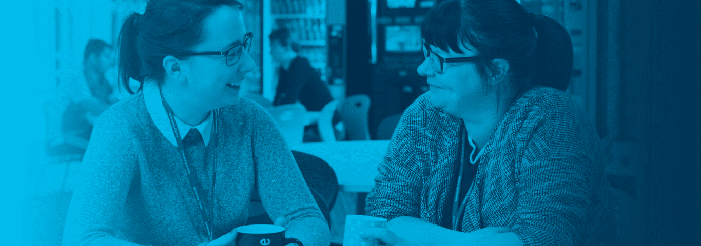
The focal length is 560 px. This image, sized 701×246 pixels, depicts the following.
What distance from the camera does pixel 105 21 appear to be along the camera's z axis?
6.39 m

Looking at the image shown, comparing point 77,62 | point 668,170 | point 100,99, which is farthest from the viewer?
point 77,62

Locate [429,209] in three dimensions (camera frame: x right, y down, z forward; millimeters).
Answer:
(205, 225, 1436)

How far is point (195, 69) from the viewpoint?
1.29 metres

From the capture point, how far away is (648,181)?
1.25ft

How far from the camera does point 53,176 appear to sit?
212 centimetres

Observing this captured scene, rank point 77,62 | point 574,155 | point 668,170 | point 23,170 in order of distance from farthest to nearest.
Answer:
point 77,62 > point 23,170 > point 574,155 > point 668,170

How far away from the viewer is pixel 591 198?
1277mm

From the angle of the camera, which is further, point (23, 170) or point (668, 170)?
point (23, 170)

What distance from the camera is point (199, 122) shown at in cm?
139

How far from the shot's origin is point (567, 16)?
173 inches

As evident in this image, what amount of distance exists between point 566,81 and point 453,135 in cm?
31

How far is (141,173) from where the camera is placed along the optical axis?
130 centimetres

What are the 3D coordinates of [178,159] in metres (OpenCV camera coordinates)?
(-0.42, 0.09, 1.35)

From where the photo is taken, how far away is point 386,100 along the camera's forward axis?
7578 mm

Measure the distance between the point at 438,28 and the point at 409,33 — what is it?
6166mm

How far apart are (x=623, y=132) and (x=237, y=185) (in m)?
1.03

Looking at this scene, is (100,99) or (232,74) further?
(100,99)

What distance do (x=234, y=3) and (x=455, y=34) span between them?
543 millimetres

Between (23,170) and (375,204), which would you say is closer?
(375,204)

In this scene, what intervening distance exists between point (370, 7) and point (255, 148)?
643 centimetres

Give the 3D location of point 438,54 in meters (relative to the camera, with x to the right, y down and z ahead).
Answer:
(0.21, -0.17, 1.34)

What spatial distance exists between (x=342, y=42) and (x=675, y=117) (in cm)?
761
